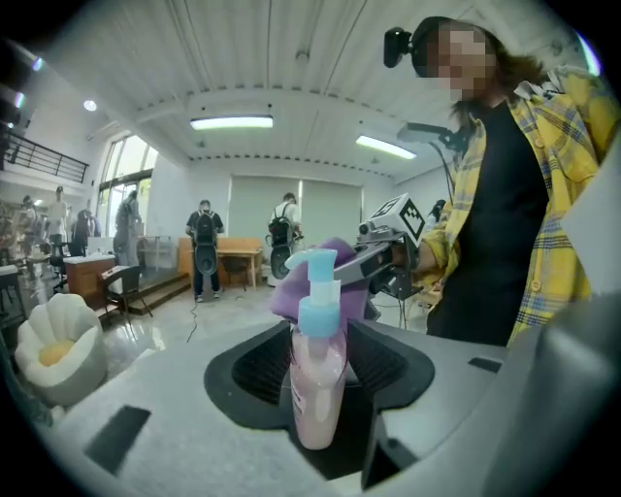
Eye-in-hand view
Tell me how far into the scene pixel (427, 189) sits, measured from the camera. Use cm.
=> It's about 304.8 cm away.
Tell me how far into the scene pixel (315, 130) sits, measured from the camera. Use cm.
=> It's about 218.8 cm away.
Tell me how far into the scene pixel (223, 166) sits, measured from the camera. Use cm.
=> It's about 294.9 cm away.
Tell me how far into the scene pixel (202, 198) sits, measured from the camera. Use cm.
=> It's about 291.9 cm away.
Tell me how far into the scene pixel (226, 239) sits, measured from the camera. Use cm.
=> It's about 297.3 cm away.
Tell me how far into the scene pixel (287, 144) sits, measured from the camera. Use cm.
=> It's about 259.6 cm away.
